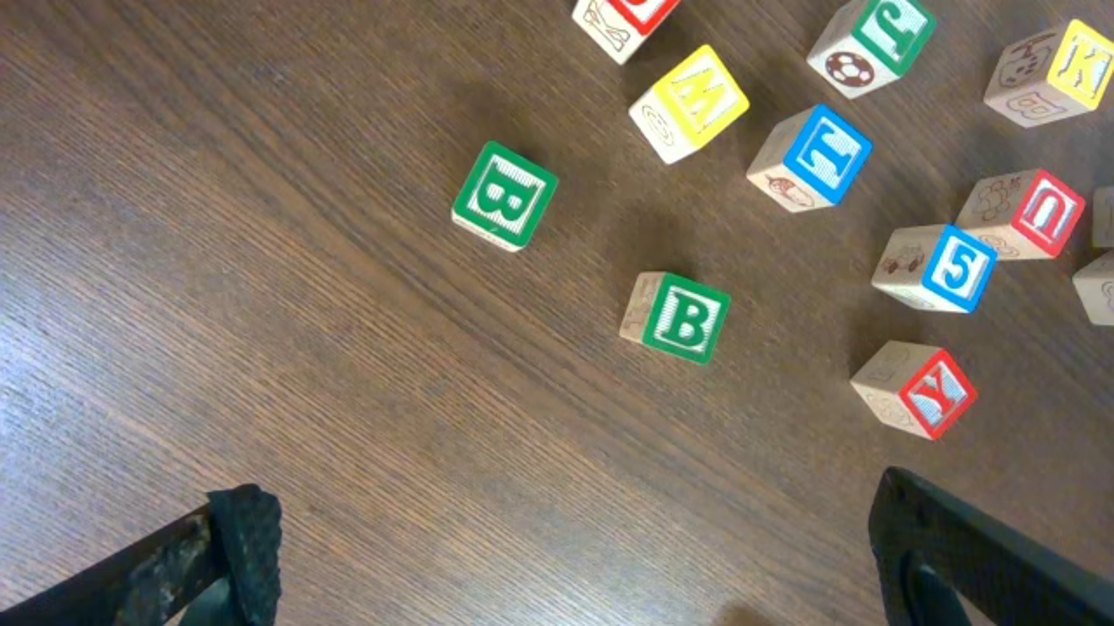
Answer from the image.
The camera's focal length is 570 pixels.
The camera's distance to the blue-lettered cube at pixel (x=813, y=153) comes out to 9in.
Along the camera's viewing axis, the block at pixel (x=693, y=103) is 8in out.
